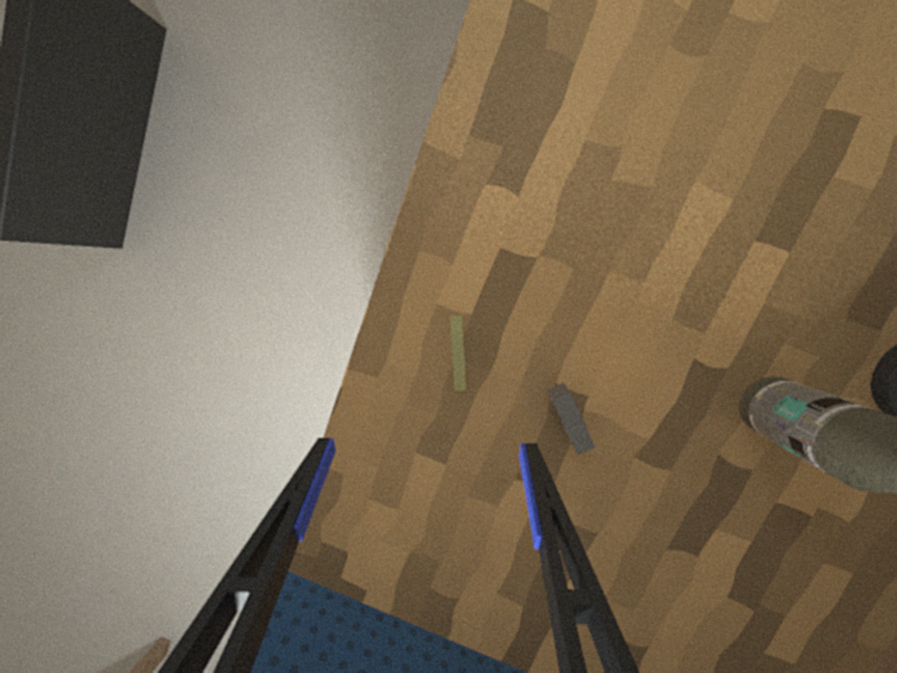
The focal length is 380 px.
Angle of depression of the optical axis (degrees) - 79 deg
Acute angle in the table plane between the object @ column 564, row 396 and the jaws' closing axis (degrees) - 63 deg
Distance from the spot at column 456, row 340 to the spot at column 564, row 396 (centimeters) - 12 cm
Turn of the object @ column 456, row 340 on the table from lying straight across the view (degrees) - 86 deg
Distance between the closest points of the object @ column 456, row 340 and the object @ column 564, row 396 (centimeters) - 9 cm
